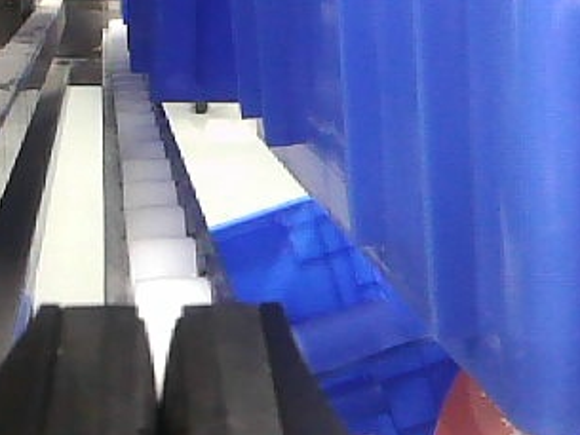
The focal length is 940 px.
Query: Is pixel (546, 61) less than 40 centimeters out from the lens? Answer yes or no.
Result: Yes.
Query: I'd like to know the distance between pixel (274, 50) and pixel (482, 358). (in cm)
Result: 20.3 centimeters.
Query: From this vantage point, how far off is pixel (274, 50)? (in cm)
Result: 41.0 centimeters.
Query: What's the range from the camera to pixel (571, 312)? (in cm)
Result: 22.2 centimeters.
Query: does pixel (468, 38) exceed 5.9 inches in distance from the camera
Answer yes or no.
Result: Yes.
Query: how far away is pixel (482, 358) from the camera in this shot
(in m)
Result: 0.245 meters.
